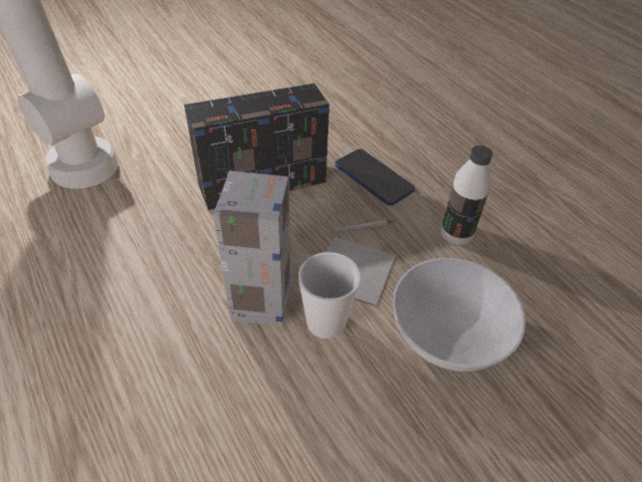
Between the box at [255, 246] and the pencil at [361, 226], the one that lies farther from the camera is the pencil.
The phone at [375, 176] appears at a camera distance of 0.922 m.
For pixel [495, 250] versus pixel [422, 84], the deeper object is pixel [422, 84].
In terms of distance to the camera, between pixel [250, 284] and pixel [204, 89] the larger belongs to pixel [204, 89].
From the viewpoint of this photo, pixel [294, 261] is 0.796 m away.
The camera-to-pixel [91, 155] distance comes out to 0.880 m.
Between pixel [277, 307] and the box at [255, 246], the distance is 0.115 m.
